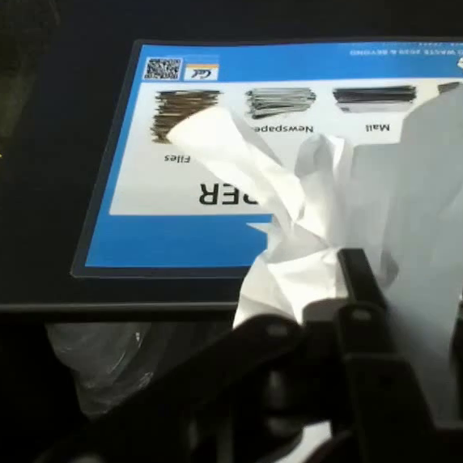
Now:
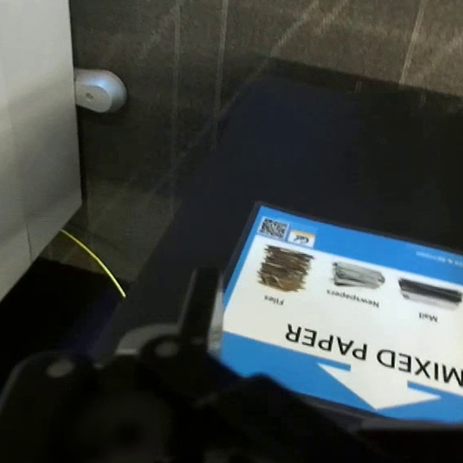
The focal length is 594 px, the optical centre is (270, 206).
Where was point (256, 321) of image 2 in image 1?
[160, 191]
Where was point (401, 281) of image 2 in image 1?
[336, 92]
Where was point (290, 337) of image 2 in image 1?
[206, 200]
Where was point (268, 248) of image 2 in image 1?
[160, 96]
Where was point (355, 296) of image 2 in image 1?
[282, 126]
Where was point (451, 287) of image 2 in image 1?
[400, 83]
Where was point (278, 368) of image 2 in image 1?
[196, 242]
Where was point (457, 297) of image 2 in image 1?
[410, 93]
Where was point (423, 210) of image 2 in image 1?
out of view
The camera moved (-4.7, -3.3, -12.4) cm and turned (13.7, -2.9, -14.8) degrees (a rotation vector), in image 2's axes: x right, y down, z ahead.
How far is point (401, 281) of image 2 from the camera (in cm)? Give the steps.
Same point in image 1: (336, 92)
Lens distortion: small
With the camera's turn undone = (336, 92) rotated by (-13.7, 2.9, 14.8) degrees = (374, 258)
Parallax in x = 374 − 401 = -27 px
Pixels from centre = 374 − 270 = 104 px
Depth = (focal length × move right − pixels from centre × move ahead) ÷ parallax = (594 × (-4.7) − 104 × (-12.4)) ÷ (-27) = (-2791.8 − (-1289.6)) ÷ (-27) = -1502.2 ÷ (-27) = 55.6 cm
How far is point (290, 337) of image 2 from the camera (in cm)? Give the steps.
Same point in image 1: (206, 200)
Lens distortion: small
With the camera's turn undone = (206, 200) rotated by (-13.7, 2.9, 14.8) degrees = (220, 330)
Parallax in x = 220 − 290 = -70 px
Pixels from centre = 220 − 270 = -50 px
Depth = (focal length × move right − pixels from centre × move ahead) ÷ parallax = (594 × (-4.7) − (-50) × (-12.4)) ÷ (-70) = (-2791.8 − 620) ÷ (-70) = -3411.8 ÷ (-70) = 48.7 cm
